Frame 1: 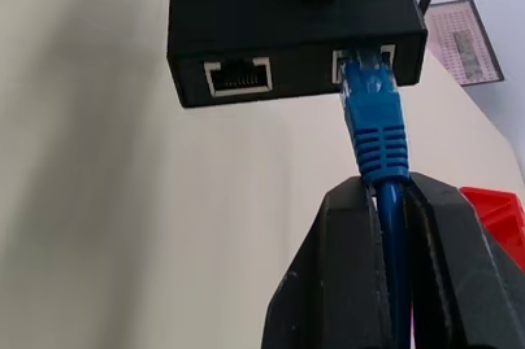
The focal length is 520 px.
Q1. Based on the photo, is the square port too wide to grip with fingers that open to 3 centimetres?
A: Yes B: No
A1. B

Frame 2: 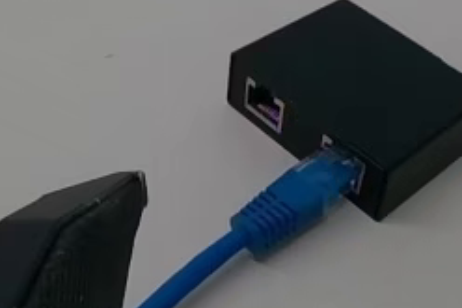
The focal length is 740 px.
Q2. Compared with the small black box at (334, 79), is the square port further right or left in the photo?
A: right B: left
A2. B

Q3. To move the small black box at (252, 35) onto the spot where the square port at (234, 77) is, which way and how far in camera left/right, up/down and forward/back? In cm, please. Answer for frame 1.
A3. 0.5 centimetres to the left / 0.8 centimetres down / 0.6 centimetres forward

